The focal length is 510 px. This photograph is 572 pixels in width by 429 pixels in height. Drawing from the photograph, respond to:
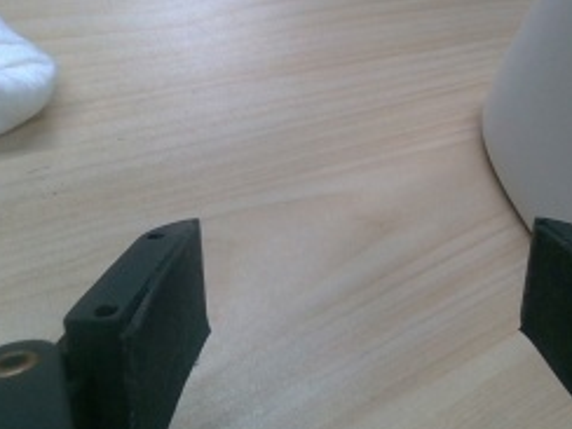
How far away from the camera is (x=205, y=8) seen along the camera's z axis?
0.750ft

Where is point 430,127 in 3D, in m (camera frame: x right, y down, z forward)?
(0.060, -0.036, 0.208)

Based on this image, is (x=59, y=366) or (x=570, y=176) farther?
(x=570, y=176)

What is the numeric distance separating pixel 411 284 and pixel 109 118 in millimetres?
119

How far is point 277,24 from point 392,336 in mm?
150

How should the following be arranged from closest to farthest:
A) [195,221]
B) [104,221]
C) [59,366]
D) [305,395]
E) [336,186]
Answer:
[59,366] < [195,221] < [305,395] < [104,221] < [336,186]

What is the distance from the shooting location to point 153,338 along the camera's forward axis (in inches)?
2.95

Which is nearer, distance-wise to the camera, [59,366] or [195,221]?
[59,366]

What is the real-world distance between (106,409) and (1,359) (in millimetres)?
15

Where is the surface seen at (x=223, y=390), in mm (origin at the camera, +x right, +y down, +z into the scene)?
(-16, 47, 136)

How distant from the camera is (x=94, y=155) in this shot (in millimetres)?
173

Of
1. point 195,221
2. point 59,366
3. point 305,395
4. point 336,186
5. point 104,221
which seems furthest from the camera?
point 336,186

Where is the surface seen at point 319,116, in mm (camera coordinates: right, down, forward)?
(14, -39, 201)

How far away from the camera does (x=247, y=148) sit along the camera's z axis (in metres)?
0.185

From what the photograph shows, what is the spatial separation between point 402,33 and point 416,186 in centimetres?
9.4

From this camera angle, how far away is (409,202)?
0.602 ft

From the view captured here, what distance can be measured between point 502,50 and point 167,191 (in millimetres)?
185

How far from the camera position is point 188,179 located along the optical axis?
0.174m

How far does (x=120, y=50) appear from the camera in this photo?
0.204 metres

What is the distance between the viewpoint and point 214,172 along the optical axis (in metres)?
0.177

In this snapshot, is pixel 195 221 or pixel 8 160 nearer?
pixel 195 221

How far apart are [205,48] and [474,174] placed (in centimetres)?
12.1

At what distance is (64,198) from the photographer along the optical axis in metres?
0.162
